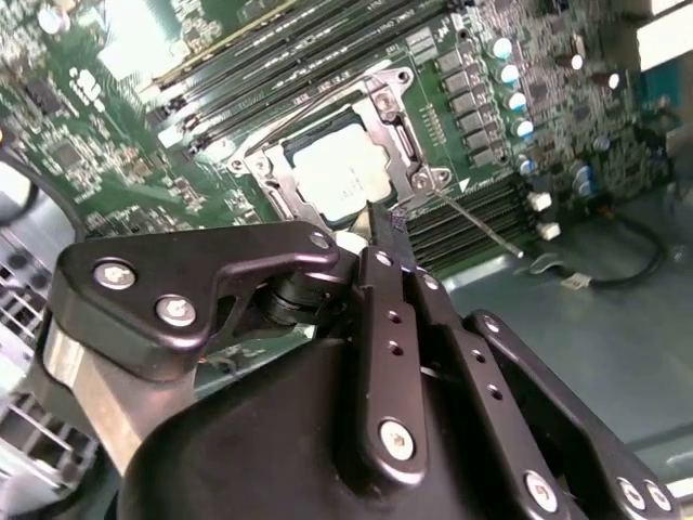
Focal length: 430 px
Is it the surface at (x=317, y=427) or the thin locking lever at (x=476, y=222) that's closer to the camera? The surface at (x=317, y=427).
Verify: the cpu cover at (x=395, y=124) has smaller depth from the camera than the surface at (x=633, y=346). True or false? False.
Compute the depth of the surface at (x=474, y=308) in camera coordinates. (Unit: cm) ~24.2 cm.
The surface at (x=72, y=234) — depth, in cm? ~25.4 cm.
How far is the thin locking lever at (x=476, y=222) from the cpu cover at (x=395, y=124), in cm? ~7.3 cm.
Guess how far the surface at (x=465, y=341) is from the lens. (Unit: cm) ~9.7 cm.
